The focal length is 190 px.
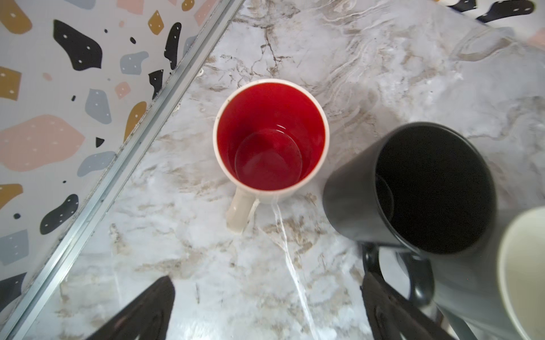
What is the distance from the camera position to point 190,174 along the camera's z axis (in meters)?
0.21

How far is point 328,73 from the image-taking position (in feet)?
0.79

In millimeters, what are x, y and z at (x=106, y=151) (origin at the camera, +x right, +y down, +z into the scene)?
(-207, -31, 241)

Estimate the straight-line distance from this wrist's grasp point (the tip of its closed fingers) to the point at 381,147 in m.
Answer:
0.10

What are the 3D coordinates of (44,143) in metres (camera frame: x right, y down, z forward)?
(-0.216, -0.031, 0.184)

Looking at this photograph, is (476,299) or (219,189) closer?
(476,299)

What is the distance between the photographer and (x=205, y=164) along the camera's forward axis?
0.699ft

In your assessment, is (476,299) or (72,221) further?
(72,221)

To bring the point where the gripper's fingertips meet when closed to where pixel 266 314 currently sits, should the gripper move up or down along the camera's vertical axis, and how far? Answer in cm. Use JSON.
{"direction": "down", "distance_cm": 7.5}

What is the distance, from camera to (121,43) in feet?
0.68

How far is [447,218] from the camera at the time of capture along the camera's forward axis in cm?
14.0

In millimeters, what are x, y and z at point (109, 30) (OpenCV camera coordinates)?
(-160, -138, 191)

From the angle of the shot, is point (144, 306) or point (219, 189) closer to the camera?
point (144, 306)

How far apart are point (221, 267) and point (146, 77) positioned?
0.24 meters

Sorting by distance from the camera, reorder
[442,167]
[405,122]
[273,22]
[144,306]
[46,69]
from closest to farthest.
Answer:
[144,306] → [442,167] → [46,69] → [405,122] → [273,22]

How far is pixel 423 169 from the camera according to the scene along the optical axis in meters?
0.15

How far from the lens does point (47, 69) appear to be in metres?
0.16

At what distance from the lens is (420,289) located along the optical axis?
0.402 ft

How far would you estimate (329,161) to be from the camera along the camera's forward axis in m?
0.22

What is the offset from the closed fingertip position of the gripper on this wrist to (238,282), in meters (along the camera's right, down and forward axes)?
(-0.031, 0.049, 0.096)

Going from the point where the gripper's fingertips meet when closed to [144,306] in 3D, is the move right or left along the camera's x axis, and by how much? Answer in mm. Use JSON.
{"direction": "left", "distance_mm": 48}

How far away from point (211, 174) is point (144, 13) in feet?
0.61

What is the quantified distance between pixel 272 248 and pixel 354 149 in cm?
14.0

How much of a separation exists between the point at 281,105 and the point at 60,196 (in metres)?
0.26

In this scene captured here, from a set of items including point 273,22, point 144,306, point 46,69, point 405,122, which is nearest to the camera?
point 144,306

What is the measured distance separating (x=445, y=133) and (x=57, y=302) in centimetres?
35.6

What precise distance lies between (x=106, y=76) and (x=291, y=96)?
0.20 m
